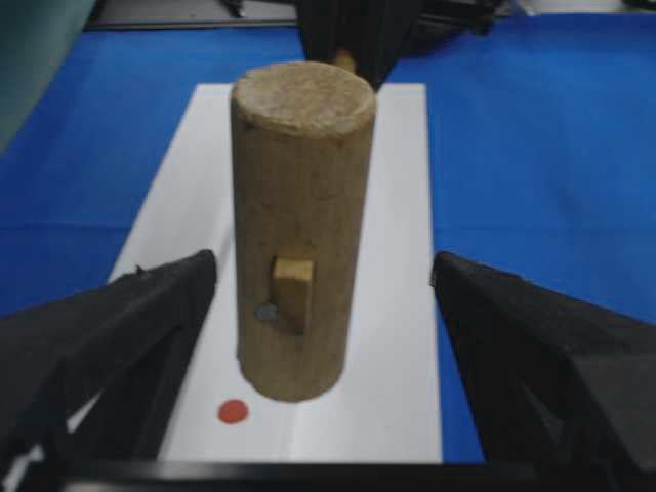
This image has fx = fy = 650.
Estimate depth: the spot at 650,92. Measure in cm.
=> ~62.1 centimeters
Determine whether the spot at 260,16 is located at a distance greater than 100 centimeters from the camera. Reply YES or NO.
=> NO
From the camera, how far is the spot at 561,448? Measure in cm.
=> ~9.4 centimeters
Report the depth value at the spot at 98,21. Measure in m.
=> ~0.807 meters
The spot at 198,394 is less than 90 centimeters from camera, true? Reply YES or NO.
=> YES
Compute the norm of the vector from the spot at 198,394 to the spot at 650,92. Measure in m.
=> ~0.512 meters
